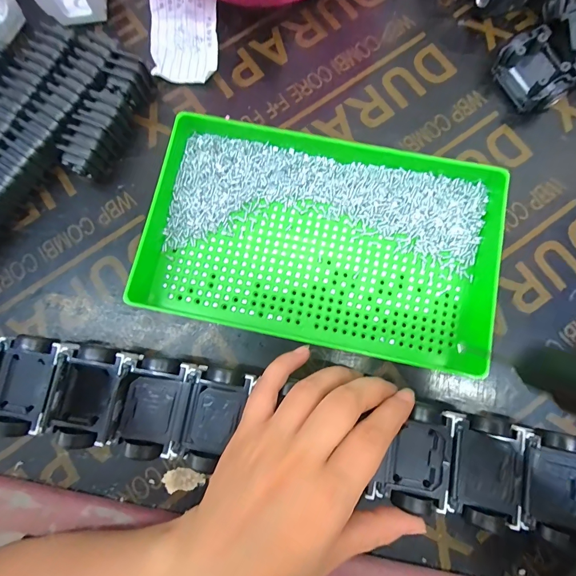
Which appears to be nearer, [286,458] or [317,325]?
[286,458]

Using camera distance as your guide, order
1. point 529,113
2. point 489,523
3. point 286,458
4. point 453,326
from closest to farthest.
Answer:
point 286,458 < point 489,523 < point 453,326 < point 529,113

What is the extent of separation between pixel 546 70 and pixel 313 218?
234 mm

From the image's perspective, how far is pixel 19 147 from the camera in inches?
10.18

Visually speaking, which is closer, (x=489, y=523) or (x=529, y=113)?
(x=489, y=523)

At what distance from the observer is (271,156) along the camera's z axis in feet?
0.848

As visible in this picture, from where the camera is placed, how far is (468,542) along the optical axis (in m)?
0.229

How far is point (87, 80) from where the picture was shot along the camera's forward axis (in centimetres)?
26.5

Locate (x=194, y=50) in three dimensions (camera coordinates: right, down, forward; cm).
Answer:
(-8.4, -21.2, 29.4)

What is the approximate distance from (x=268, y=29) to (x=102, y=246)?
246mm

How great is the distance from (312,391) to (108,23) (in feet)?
1.210

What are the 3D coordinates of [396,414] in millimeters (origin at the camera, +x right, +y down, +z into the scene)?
(62, 73, 190)

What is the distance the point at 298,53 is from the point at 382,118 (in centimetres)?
9.6

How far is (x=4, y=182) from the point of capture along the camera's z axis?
0.253m

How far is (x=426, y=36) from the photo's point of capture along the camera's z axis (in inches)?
11.75

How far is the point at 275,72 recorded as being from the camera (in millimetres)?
294

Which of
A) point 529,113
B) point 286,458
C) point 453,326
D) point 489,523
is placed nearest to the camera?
point 286,458

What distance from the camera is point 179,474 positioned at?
0.241 meters

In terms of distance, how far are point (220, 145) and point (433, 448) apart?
26.1 cm

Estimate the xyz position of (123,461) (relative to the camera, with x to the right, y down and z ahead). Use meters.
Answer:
(-0.121, 0.127, 0.243)

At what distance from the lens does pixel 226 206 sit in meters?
0.257

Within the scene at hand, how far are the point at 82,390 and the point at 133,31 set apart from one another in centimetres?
31.5

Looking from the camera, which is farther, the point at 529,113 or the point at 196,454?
the point at 529,113
